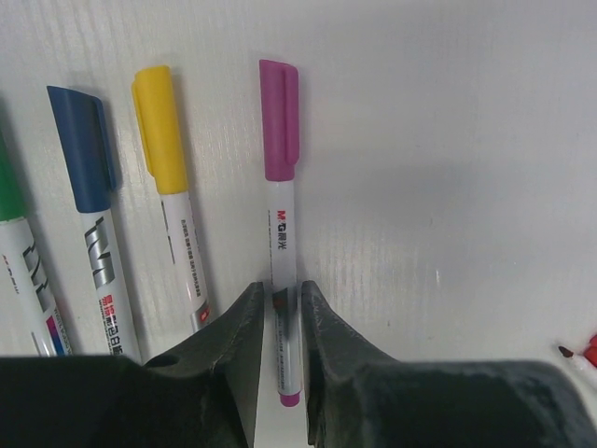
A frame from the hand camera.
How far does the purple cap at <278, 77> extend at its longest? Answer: Approximately 3.9 cm.
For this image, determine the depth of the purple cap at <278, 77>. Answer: Approximately 12.0 cm.
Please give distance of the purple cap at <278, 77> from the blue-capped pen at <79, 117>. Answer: Approximately 6.6 cm.
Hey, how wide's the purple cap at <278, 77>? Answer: Approximately 1.2 cm.
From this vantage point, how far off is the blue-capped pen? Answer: Approximately 11.7 cm.
